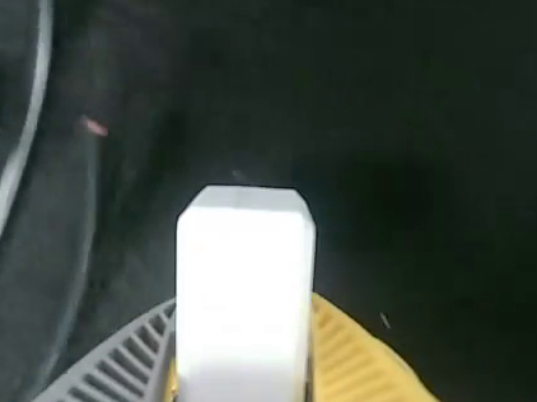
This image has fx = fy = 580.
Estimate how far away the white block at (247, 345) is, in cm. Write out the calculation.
Real size ≈ 2.4 cm
Endpoints: (177, 344), (306, 346)
Apparent size = √((306 − 177)² + (346 − 344)²) = 129 px
Depth = focal length × real size / apparent size = 580 × 2.4 / 129 = 10.8 cm
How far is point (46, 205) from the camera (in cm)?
13.1
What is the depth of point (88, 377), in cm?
10.1
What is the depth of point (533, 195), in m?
0.127
